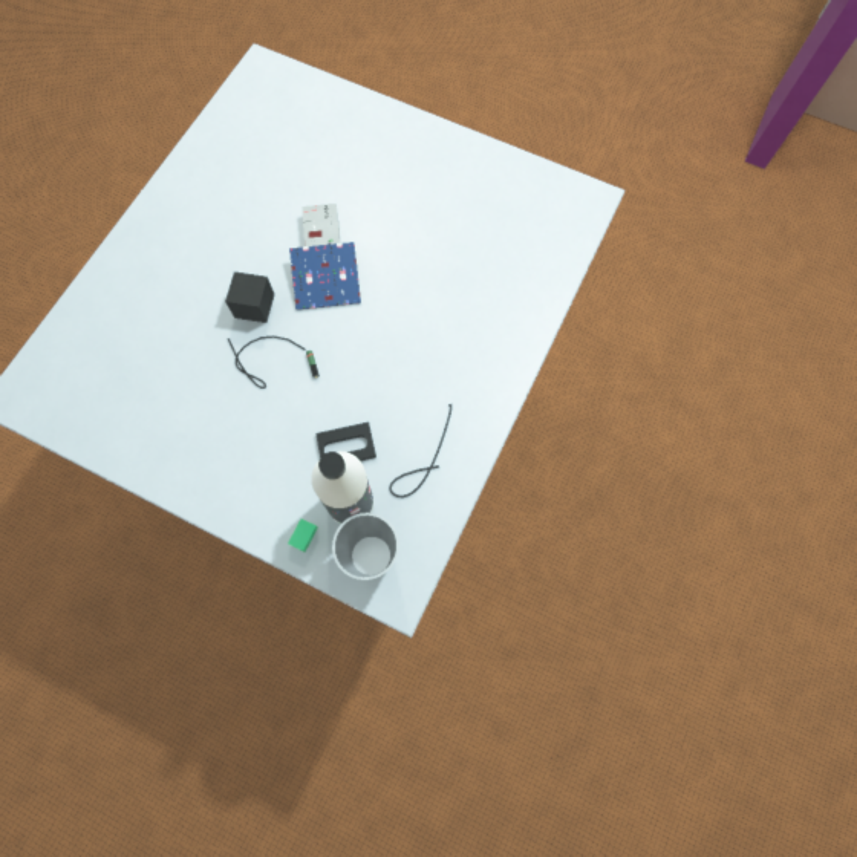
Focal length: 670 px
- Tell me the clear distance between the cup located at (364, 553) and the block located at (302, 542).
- 5.3 centimetres
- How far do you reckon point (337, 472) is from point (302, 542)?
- 20.7 centimetres
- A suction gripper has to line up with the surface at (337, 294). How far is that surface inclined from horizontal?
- 16°
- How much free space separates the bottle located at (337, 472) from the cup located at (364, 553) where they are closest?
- 0.6 centimetres
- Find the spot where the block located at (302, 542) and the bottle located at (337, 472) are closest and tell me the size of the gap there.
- 2.3 centimetres
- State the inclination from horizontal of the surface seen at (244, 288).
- 0°
